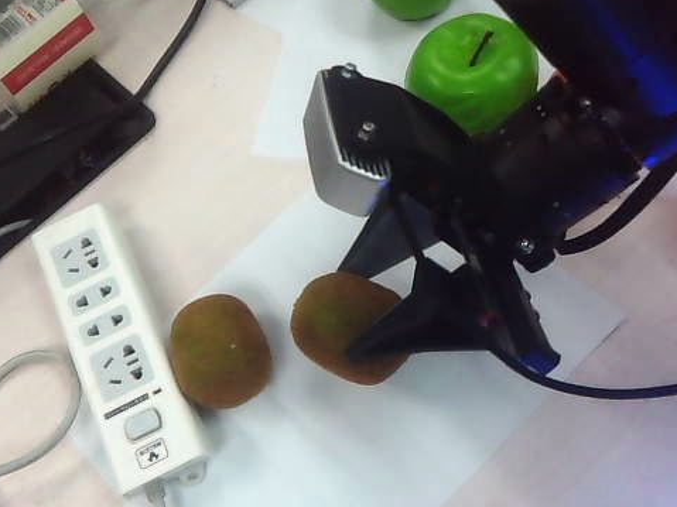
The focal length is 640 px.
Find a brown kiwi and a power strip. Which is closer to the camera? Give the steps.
Brown kiwi: pixel (341, 304), depth ≈ 34.2 cm
Power strip: pixel (150, 428), depth ≈ 37.8 cm
Depths: 34.2 < 37.8
Answer: brown kiwi
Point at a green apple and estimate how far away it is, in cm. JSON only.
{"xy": [474, 65], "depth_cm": 38.5}
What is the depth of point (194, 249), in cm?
45.8
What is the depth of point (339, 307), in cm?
34.1
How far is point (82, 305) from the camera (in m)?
0.417
